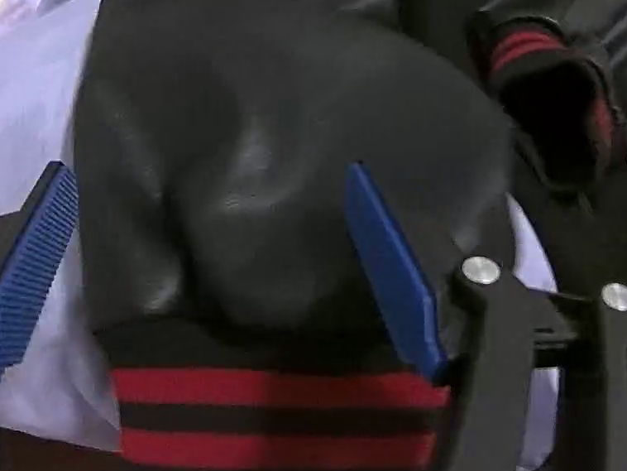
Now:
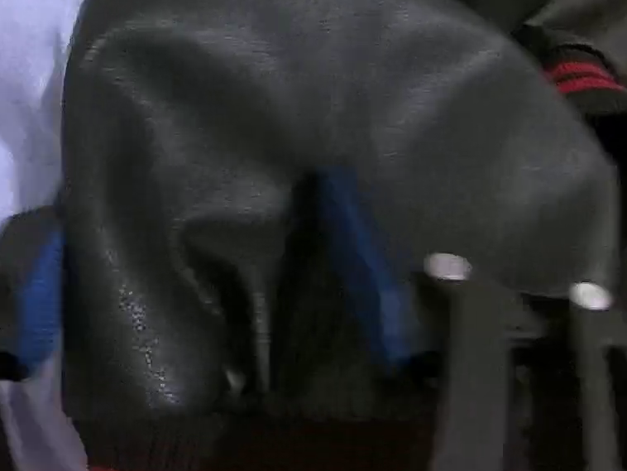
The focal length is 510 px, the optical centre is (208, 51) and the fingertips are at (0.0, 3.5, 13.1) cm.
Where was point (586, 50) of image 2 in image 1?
[533, 21]
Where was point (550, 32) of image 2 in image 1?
[497, 14]
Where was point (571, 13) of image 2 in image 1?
out of view
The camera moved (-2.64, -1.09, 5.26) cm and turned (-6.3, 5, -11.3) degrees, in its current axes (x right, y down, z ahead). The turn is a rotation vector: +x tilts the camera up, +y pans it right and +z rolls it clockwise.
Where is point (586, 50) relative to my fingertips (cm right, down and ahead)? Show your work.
In image 1: (533, 21)
Lens distortion: too large to triangulate
Depth by eye ≈ 20.0 cm
Right of the camera ≈ 18.5 cm
Down from the camera ≈ -0.1 cm
Offset = (right, down, depth) − fingertips = (18.5, -0.1, 20.0) − (0.0, 3.5, 13.1) = (18.5, -3.6, 6.9) cm
Would closing now pinch that exact spot? no
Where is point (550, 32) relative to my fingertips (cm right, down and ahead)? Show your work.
In image 1: (497, 14)
Lens distortion: too large to triangulate
Depth by eye ≈ 21.8 cm
Right of the camera ≈ 17.5 cm
Down from the camera ≈ -1.0 cm
Offset = (right, down, depth) − fingertips = (17.5, -1.0, 21.8) − (0.0, 3.5, 13.1) = (17.5, -4.5, 8.7) cm
Would closing now pinch that exact spot? no
